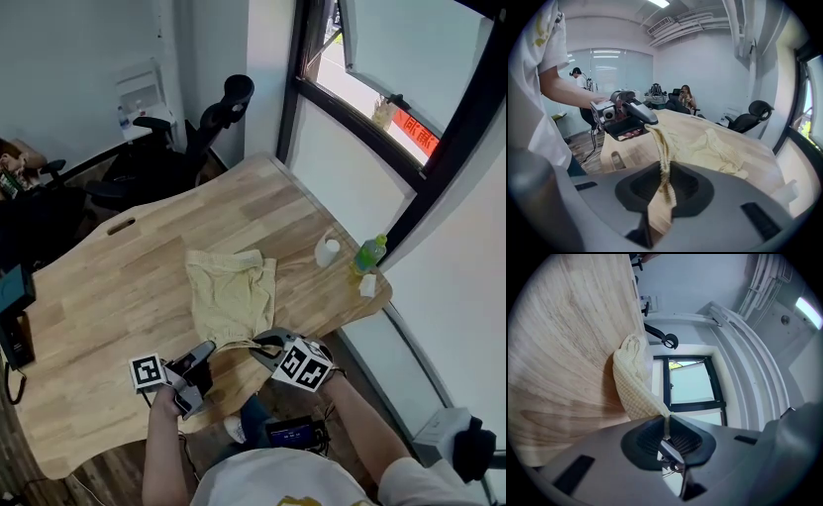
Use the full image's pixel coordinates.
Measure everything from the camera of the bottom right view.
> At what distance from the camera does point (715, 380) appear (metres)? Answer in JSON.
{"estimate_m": 1.119}
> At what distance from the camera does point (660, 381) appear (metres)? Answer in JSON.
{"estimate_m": 1.147}
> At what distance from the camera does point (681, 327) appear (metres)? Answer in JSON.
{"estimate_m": 1.324}
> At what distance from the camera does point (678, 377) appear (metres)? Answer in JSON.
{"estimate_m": 1.440}
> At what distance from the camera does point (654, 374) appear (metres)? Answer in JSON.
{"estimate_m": 1.205}
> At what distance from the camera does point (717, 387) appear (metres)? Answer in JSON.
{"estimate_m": 1.066}
